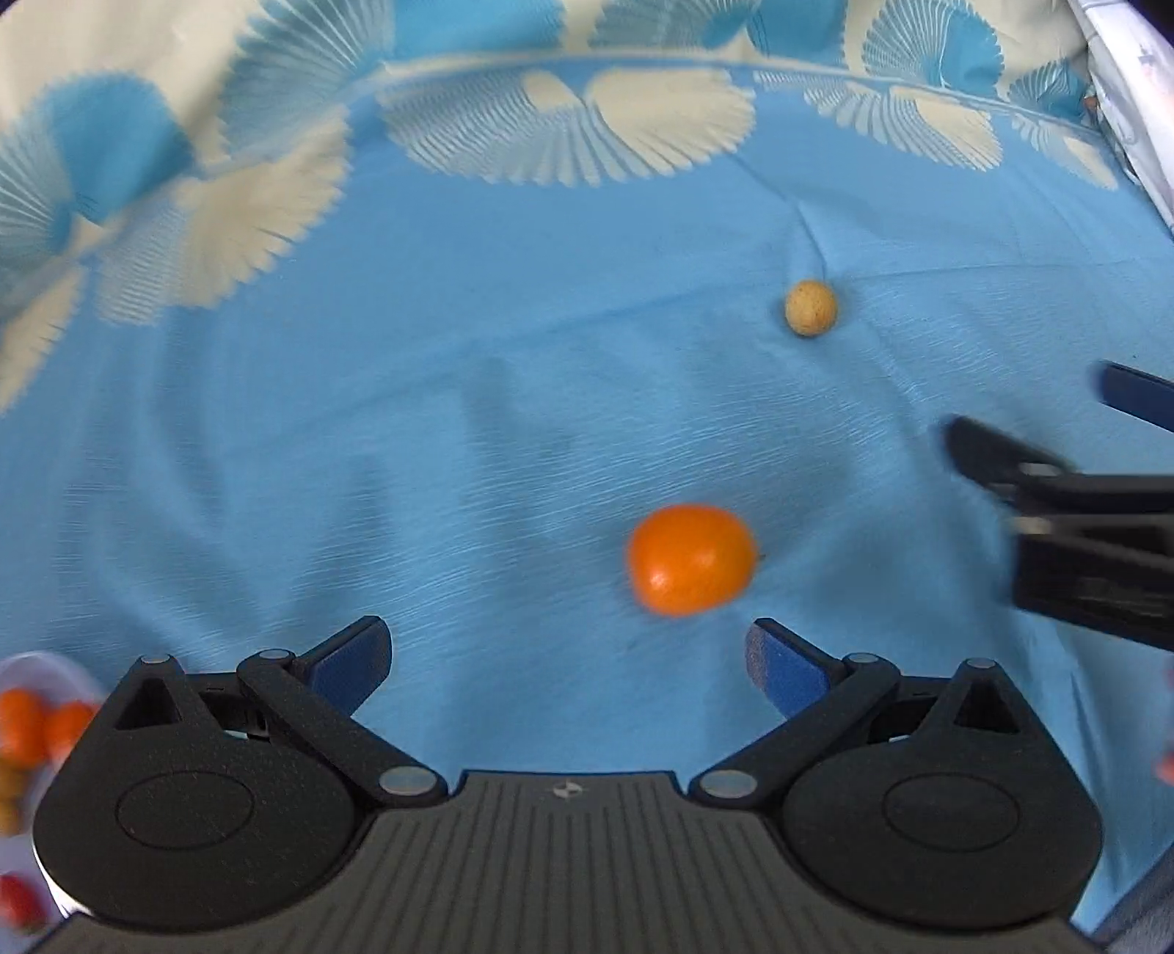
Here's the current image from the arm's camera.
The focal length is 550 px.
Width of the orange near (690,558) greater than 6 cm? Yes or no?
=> No
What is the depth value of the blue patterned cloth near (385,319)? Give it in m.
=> Approximately 0.235 m
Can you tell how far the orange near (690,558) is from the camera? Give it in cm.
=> Approximately 15.4 cm
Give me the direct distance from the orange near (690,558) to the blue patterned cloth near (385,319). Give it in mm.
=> Approximately 176 mm
